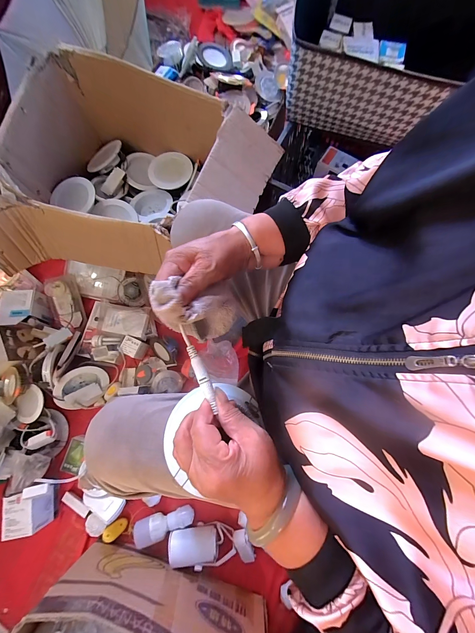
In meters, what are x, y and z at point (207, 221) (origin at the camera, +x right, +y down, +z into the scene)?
(-0.045, -0.145, 0.406)

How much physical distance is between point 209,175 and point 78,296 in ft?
1.857

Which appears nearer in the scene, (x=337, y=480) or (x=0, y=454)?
(x=337, y=480)

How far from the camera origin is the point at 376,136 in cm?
65.4

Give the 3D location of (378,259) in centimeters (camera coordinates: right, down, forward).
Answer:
(11.3, -4.6, 21.4)

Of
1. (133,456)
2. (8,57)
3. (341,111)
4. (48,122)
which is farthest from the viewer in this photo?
(8,57)

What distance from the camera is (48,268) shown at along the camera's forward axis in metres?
0.876

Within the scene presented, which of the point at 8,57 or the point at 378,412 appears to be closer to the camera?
the point at 378,412

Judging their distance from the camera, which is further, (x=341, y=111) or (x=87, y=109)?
(x=87, y=109)

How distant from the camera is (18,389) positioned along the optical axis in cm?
69.7

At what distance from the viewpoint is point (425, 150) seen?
18.1 centimetres

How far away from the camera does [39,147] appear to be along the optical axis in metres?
0.721

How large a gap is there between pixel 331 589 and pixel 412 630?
0.317 feet

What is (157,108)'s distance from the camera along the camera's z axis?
0.714 meters

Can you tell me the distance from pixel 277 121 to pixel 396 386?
872 millimetres

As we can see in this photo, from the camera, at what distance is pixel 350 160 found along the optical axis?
34.28 inches

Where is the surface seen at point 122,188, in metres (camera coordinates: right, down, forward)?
(-0.366, -0.409, 0.852)

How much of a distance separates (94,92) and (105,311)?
612 mm

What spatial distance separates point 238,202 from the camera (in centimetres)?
62.4

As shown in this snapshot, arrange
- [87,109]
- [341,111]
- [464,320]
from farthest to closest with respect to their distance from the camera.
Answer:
[87,109]
[341,111]
[464,320]

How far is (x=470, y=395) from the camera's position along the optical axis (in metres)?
0.135

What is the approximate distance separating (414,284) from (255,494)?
0.680ft

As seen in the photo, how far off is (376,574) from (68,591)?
61.9 centimetres
